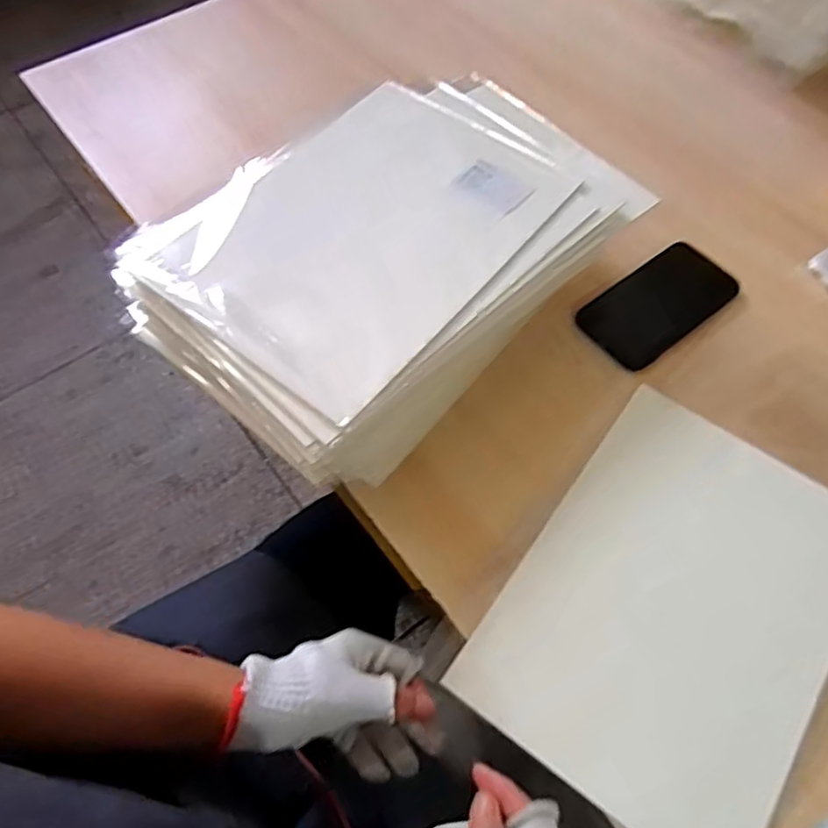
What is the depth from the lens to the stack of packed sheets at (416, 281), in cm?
54.3
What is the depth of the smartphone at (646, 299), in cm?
58.8
